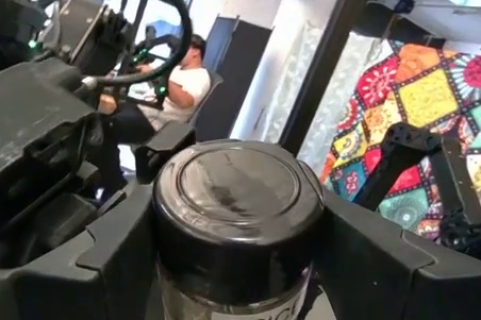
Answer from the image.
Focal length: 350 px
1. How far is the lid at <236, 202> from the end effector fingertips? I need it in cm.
approx. 2.2cm
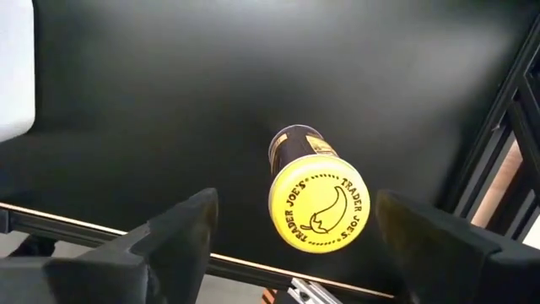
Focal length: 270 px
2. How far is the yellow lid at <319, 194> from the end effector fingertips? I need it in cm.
approx. 2.7cm
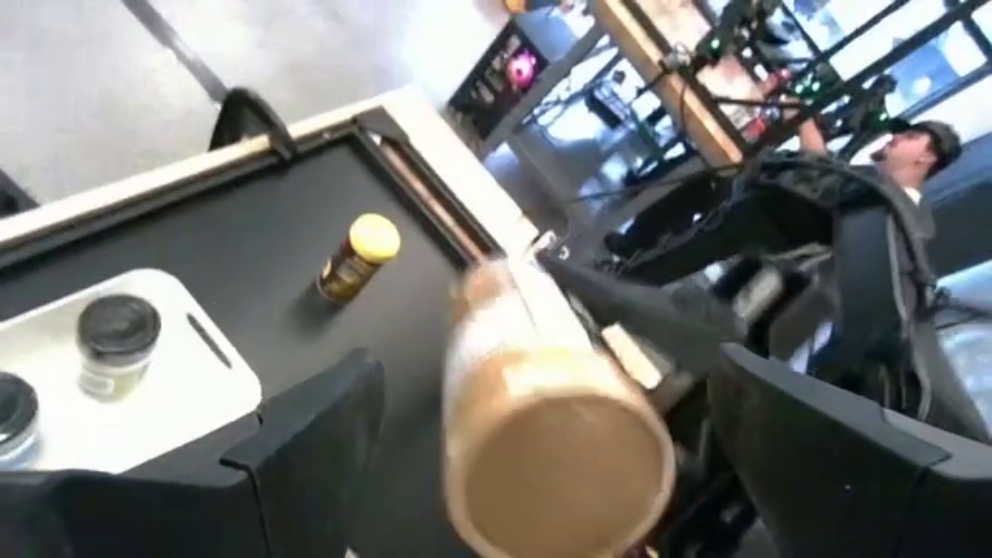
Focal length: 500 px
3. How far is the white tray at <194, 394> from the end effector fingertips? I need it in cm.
approx. 42.3cm
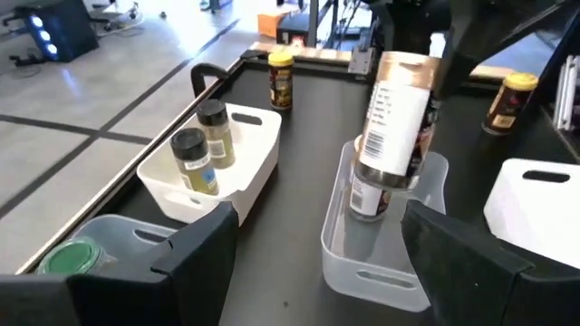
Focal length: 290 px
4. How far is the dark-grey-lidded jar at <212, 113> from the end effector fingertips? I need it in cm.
approx. 35.8cm
